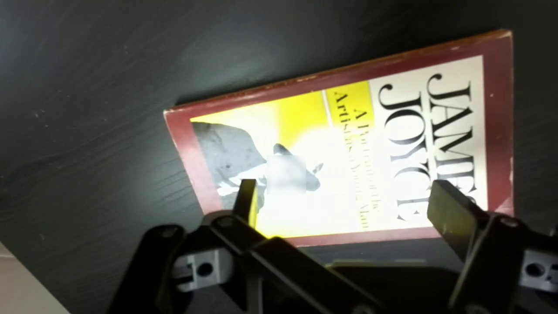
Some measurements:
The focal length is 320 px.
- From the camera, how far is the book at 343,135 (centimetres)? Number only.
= 17.8
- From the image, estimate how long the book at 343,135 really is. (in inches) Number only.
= 7.4
